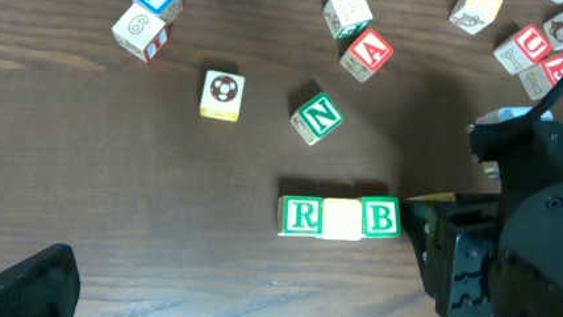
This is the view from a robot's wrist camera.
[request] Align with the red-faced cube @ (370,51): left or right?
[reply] right
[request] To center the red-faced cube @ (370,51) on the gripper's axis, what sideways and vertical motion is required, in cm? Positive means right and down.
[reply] (7.5, 3.5)
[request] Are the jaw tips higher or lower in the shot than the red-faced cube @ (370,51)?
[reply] lower
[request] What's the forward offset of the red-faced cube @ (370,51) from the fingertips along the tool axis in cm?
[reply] 27.5
